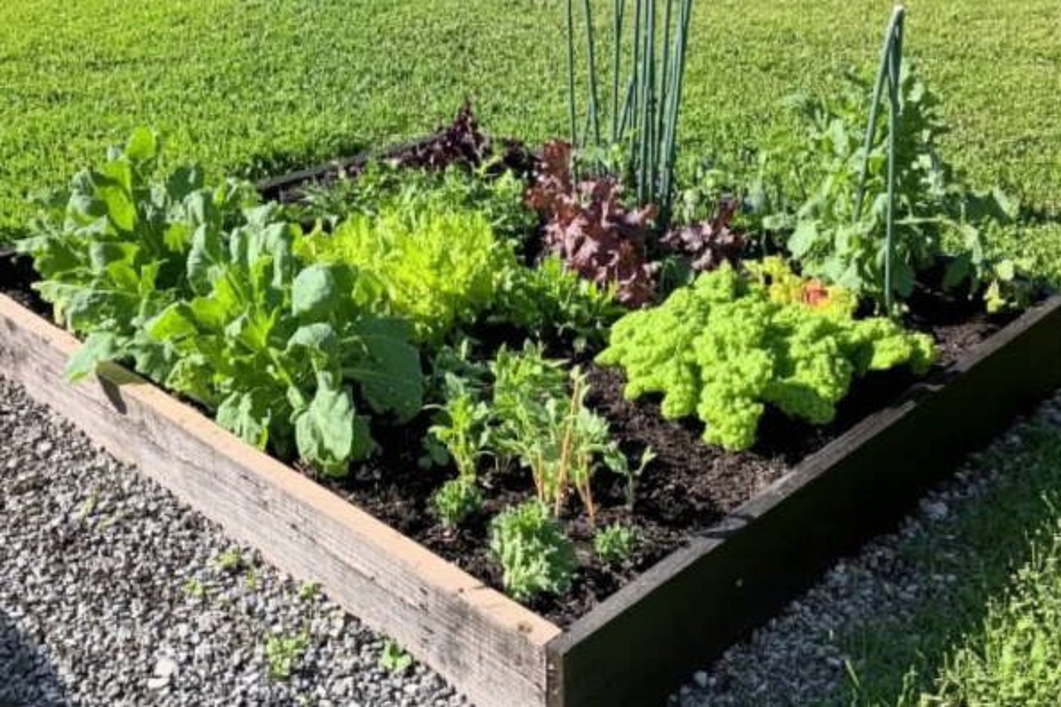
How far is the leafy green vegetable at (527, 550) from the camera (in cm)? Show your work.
Edges: (529, 499), (560, 595)
Real size ≈ 21.8 cm
Apparent size = √((560 − 529)² + (595 − 499)²) = 101 px
Focal length ≈ 1360 px
Depth = focal length × real size / apparent size = 1360 × 21.8 / 101 = 293.5 cm
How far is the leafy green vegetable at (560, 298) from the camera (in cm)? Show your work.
Edges: (502, 277), (610, 327)
Real size ≈ 34.9 cm
Apparent size = √((610 − 502)² + (327 − 277)²) = 119 px
Depth = focal length × real size / apparent size = 1360 × 34.9 / 119 = 398.9 cm
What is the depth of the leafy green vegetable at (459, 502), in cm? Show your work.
Edges: (436, 516), (476, 484)
Real size ≈ 12.2 cm
Apparent size = √((476 − 436)² + (516 − 484)²) = 51 px
Depth = focal length × real size / apparent size = 1360 × 12.2 / 51 = 325.3 cm
